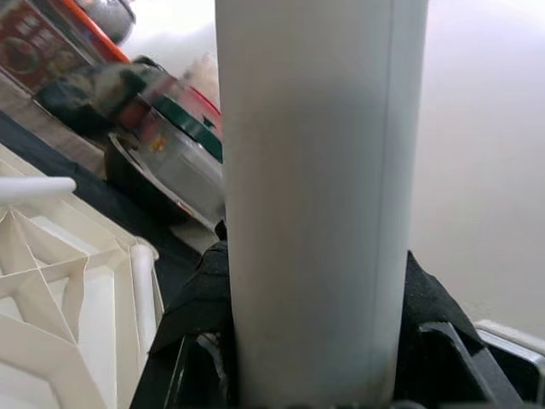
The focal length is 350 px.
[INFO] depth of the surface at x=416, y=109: 67 mm
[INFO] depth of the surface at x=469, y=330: 62 mm
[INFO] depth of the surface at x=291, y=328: 56 mm
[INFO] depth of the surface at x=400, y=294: 62 mm
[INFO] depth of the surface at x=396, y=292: 61 mm
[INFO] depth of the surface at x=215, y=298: 70 mm
